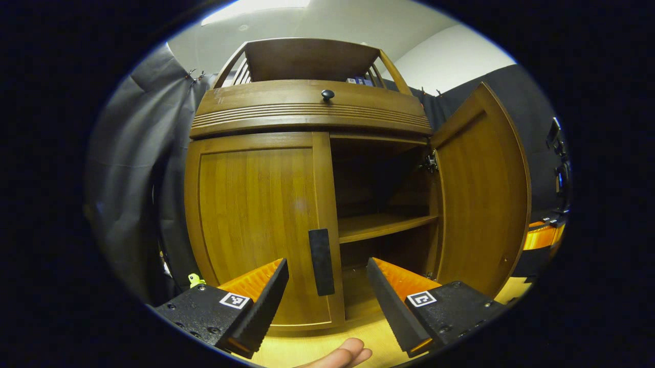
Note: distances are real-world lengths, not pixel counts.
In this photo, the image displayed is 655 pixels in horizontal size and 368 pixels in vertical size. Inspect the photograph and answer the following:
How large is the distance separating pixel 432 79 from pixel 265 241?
162.2cm

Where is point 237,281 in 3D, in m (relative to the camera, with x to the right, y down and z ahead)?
(-0.064, 0.078, 0.085)

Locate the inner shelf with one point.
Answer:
(384,225)

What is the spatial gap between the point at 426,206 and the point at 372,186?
0.274 m

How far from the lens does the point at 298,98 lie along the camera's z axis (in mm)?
222

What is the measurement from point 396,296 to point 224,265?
202 millimetres

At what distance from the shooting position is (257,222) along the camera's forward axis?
0.592ft

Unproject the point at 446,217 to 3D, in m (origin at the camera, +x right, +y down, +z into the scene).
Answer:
(0.275, 0.082, 0.298)

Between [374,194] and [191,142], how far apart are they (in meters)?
0.606

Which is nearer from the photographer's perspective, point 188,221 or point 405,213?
point 188,221

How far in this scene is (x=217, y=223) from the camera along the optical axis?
0.167 m

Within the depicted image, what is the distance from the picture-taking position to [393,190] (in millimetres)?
519

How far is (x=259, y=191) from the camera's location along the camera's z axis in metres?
0.186

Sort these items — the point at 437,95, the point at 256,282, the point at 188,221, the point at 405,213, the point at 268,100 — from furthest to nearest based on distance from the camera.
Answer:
the point at 437,95 → the point at 405,213 → the point at 268,100 → the point at 188,221 → the point at 256,282

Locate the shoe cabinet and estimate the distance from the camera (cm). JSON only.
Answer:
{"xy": [307, 110], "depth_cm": 22.1}

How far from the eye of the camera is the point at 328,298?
7.26 inches

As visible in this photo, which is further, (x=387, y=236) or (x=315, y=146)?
(x=387, y=236)

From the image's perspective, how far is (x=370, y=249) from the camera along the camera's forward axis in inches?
25.27

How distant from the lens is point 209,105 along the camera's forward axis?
0.597 ft
